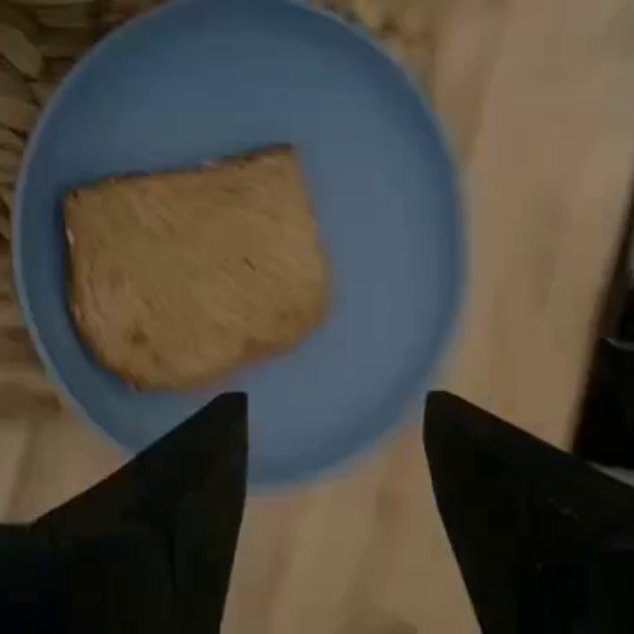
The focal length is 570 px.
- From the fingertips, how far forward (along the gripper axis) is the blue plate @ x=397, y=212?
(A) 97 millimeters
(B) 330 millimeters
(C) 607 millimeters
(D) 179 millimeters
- D
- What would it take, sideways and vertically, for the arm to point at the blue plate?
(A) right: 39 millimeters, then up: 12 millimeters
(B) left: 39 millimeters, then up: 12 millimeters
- A
